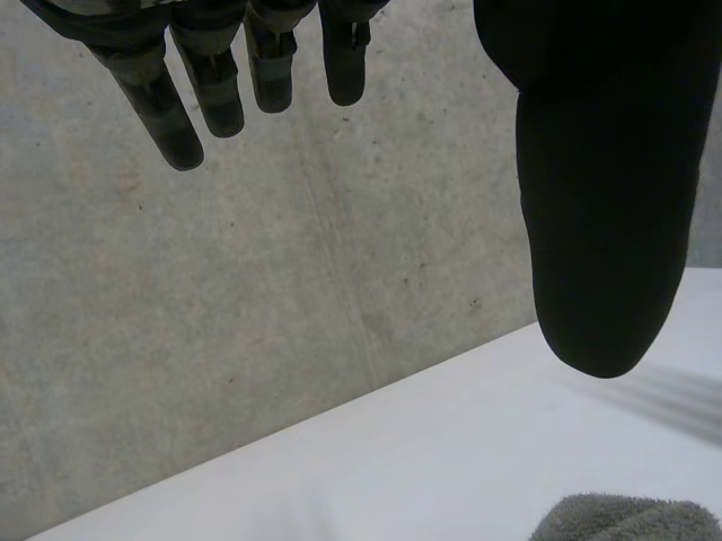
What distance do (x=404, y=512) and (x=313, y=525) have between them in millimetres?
94

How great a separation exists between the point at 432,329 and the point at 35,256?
0.583 meters

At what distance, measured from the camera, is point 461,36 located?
737mm

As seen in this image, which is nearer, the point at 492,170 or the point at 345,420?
the point at 345,420

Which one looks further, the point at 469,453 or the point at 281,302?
the point at 281,302

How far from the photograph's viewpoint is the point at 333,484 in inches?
19.39

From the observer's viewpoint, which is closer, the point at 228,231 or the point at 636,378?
the point at 636,378

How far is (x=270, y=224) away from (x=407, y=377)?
33.3cm

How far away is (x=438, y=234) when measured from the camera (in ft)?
2.438

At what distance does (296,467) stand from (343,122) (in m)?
0.498

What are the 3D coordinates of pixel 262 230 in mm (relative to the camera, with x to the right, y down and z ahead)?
(-147, -65, 654)

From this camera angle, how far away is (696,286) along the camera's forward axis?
73.8cm

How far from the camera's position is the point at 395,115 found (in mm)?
709

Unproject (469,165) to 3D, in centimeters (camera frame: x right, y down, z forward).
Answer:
(18.4, -18.6, 75.4)

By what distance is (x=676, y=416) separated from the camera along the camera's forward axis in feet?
1.394

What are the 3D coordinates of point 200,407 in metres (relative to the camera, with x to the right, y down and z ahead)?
(-0.235, 0.193, 0.639)

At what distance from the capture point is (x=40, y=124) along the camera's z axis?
56.2cm

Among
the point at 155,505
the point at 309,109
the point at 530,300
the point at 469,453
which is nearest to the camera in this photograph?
the point at 469,453

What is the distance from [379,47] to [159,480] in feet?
2.390

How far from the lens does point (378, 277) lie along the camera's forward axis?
714mm

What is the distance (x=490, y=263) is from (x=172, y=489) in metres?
0.601

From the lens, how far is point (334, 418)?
25.87 inches

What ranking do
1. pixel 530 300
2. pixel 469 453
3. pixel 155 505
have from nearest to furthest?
1. pixel 469 453
2. pixel 155 505
3. pixel 530 300
